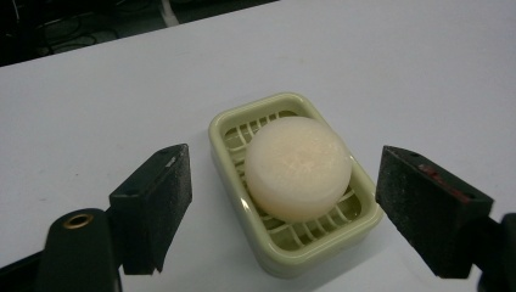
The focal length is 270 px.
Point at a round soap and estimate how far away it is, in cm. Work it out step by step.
Position in the image: (298, 156)
Edge pixels: (245, 169), (351, 169)
Apparent size = 351 − 245 = 106 px
Actual size ≈ 6.4 cm
Depth = focal length × actual size ÷ apparent size = 270 × 6.4 ÷ 106 = 16.3 cm
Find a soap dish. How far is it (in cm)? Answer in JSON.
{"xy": [292, 246], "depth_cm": 16.4}
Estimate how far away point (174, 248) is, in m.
0.177
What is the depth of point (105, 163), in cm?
21.1
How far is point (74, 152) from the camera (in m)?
0.216
